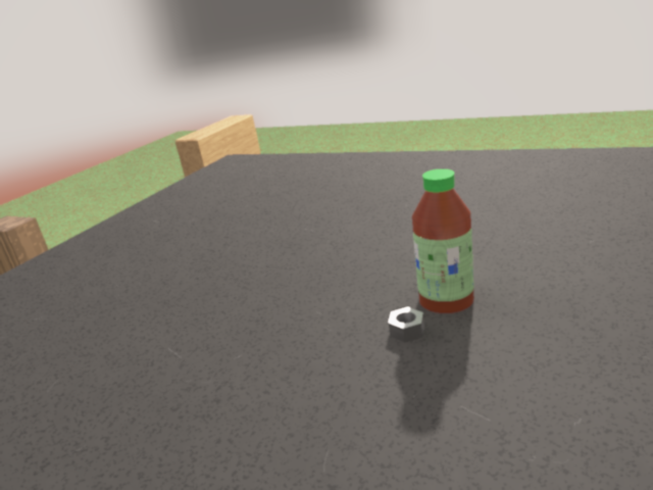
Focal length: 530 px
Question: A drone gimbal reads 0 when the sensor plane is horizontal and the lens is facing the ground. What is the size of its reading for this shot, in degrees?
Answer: roughly 65°

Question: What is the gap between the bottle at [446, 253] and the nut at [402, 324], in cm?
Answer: roughly 2.7 centimetres

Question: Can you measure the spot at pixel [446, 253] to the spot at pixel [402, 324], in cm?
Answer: roughly 8.1 centimetres

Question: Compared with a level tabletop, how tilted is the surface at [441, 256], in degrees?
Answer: roughly 90°

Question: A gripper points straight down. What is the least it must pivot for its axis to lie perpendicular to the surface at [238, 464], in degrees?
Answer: roughly 0°

